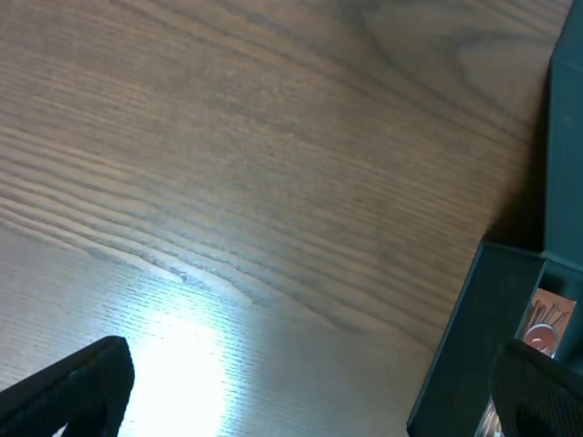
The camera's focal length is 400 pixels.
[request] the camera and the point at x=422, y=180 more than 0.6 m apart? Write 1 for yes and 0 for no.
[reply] 0
